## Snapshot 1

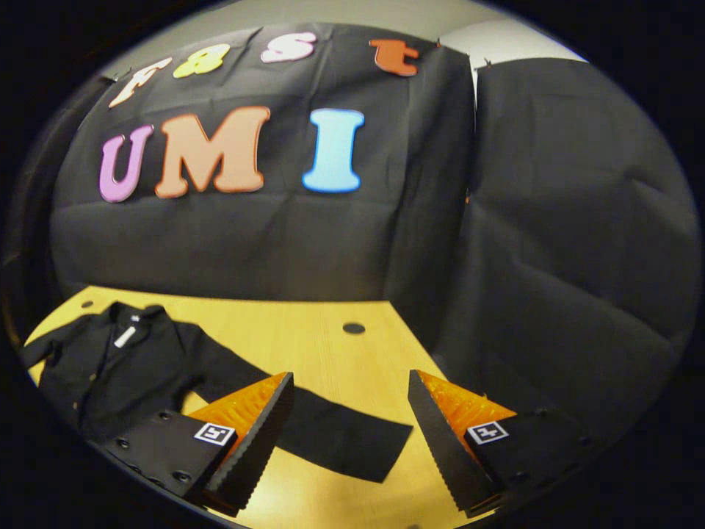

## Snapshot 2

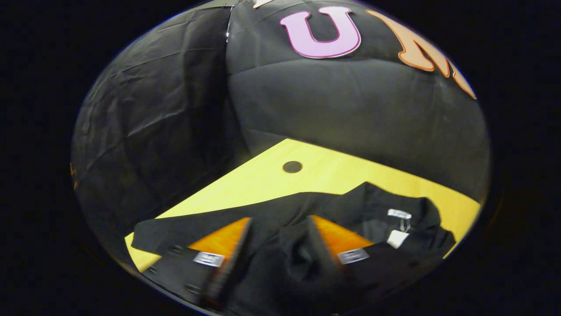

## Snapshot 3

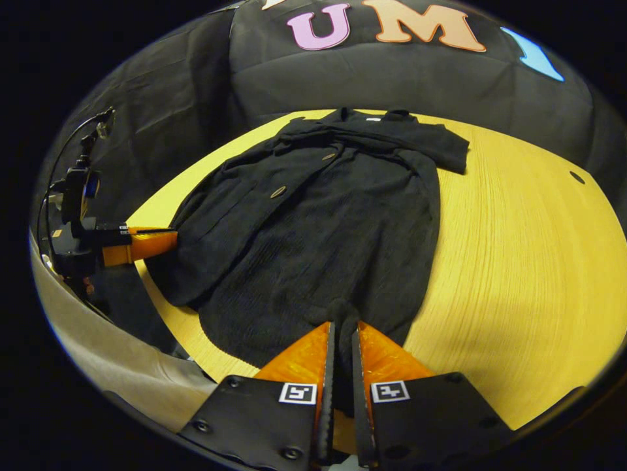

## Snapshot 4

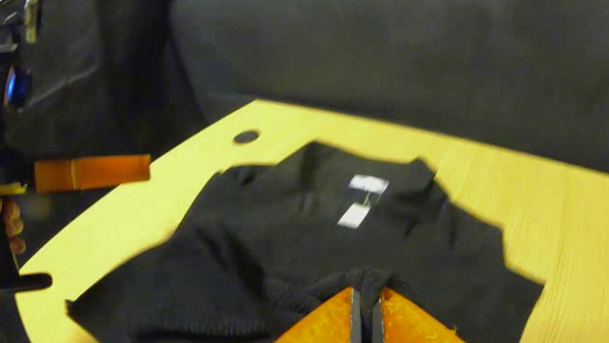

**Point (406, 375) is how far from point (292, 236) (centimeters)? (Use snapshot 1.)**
Around 52.4 cm, point to point.

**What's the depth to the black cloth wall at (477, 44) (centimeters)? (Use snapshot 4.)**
About 38.2 cm from the camera.

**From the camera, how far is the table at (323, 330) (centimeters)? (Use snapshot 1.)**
I'd say 53.6 cm.

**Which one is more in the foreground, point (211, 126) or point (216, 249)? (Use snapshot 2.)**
The nearer one is point (216, 249).

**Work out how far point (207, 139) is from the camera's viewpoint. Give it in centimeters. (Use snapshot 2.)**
Its depth is about 71.2 cm.

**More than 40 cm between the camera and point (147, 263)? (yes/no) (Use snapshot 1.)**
Yes.

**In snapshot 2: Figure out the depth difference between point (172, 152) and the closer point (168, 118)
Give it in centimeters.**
Depth difference is 9.5 cm.

